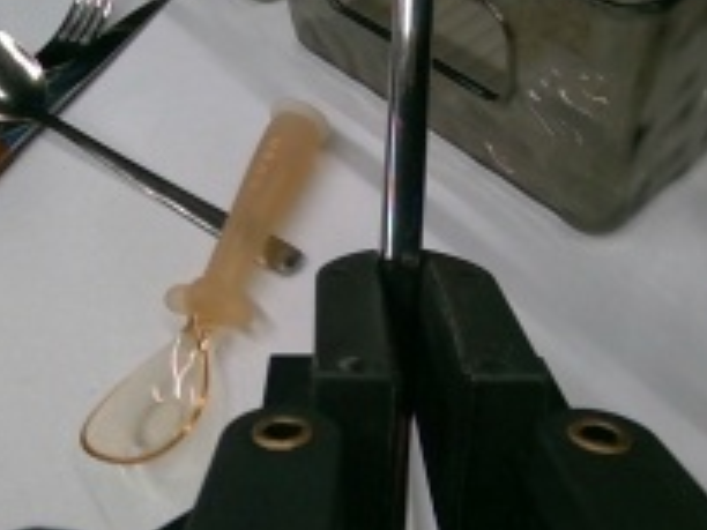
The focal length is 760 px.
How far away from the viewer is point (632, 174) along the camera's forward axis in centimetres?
20.1

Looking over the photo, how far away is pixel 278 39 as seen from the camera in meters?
0.30

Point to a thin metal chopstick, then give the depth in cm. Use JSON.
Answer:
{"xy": [410, 50], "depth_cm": 9.7}

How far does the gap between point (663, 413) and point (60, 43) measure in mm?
273

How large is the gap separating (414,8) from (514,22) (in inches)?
3.80

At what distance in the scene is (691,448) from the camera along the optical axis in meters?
0.17

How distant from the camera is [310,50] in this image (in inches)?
11.28

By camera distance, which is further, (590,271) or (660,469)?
(590,271)

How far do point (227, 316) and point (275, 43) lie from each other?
0.13m

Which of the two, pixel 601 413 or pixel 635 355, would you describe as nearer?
pixel 601 413

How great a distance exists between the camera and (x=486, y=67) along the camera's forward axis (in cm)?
20.5

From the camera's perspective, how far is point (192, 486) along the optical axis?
0.19 m

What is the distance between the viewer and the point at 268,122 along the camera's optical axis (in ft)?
0.88

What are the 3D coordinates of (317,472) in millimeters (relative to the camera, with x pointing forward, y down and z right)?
(63, 17, -3)

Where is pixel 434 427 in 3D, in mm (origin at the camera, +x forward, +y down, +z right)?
(86, 18, 9)

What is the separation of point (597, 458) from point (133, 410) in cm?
16.3

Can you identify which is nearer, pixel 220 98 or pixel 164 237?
pixel 164 237

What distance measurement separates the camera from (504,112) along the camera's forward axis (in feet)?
0.69
